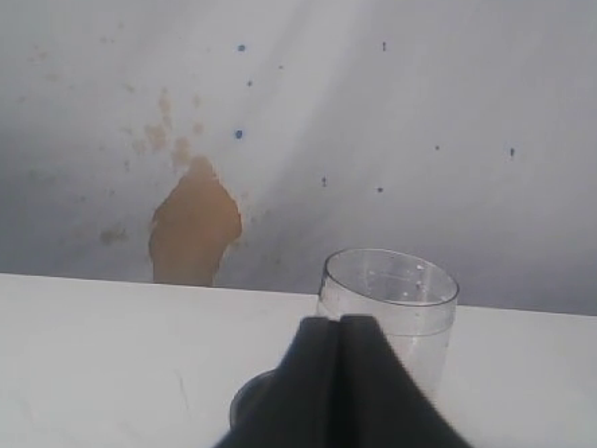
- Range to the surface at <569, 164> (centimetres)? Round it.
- 81 centimetres
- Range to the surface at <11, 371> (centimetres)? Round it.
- 54 centimetres
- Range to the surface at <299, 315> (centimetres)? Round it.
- 70 centimetres
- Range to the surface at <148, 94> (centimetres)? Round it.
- 78 centimetres
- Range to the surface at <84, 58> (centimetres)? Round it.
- 76 centimetres
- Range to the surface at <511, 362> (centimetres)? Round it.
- 66 centimetres
